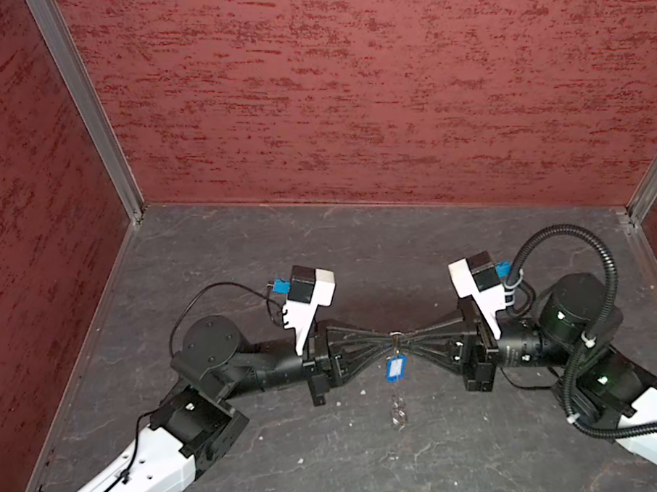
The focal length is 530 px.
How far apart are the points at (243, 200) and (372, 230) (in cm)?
32.4
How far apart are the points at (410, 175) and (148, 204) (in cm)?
62.5
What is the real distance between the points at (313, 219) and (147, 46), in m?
0.482
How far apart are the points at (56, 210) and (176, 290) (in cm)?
26.6
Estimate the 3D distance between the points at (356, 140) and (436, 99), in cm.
19.1
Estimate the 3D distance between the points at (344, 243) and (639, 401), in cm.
74.1
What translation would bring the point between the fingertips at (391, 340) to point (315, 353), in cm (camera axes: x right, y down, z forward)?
-8.3, 0.5, -5.1
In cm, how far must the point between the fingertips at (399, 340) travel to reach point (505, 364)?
12.2
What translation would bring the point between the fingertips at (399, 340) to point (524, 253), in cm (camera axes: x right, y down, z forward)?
11.9, -10.0, -8.7
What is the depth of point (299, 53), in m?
0.966
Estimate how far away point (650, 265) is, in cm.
121.0
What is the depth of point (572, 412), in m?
0.550
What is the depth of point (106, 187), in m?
1.163
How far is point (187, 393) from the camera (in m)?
0.584
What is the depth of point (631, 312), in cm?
106.4
